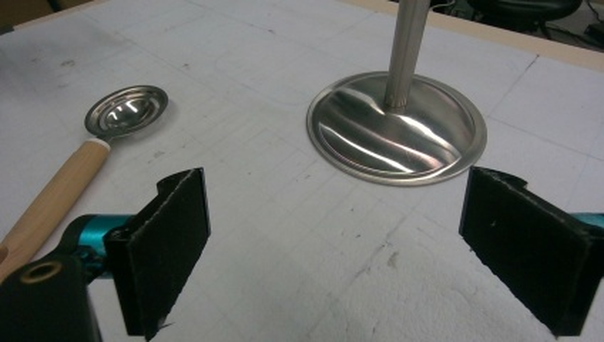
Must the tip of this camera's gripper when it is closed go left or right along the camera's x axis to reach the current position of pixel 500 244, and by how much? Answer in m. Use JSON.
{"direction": "right", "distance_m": 0.044}

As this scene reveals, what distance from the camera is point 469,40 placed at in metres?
0.34

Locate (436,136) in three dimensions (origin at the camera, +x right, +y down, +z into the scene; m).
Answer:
(0.101, -0.026, 0.228)

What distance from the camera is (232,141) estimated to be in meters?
0.26

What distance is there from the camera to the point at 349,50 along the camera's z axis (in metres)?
0.35

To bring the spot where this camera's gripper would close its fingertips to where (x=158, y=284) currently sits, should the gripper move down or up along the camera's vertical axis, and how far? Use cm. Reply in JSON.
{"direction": "down", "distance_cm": 1.7}

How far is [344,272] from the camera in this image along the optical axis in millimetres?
174

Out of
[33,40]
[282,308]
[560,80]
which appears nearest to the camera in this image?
[282,308]

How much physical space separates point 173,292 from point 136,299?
0.47 inches

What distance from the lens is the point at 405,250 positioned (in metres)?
0.18

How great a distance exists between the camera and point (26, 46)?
0.41m

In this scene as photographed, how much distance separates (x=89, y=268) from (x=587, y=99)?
34.5cm

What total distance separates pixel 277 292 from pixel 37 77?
38.8 cm

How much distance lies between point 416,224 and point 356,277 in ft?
0.17

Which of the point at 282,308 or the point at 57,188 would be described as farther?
the point at 57,188

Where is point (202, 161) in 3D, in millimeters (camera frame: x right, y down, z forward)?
(-78, -8, 247)

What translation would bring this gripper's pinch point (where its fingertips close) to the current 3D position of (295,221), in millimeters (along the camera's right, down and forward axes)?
(-12, 24, 89)

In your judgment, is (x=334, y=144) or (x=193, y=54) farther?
(x=193, y=54)

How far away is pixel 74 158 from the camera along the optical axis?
231 millimetres

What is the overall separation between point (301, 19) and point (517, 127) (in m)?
0.30

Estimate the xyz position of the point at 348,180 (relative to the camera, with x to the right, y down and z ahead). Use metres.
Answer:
(0.034, 0.006, 0.220)

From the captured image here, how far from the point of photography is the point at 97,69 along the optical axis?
36.1 centimetres

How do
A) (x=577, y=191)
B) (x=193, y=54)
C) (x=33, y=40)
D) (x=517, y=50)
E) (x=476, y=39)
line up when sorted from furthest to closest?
(x=33, y=40) → (x=193, y=54) → (x=476, y=39) → (x=517, y=50) → (x=577, y=191)

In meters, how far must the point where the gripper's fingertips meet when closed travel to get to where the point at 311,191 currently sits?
0.10

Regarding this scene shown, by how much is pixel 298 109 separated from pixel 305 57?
9.4cm

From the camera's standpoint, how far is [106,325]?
166 mm

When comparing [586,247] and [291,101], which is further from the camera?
[291,101]
